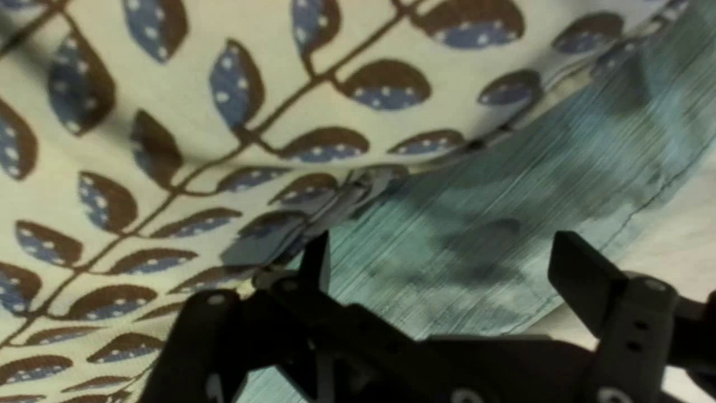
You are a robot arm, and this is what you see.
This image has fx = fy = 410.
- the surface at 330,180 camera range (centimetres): 11
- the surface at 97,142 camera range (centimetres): 8
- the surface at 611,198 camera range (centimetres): 18
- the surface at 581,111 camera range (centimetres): 17
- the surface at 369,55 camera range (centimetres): 8
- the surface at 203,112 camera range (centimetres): 8
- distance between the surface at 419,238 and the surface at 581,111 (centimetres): 9
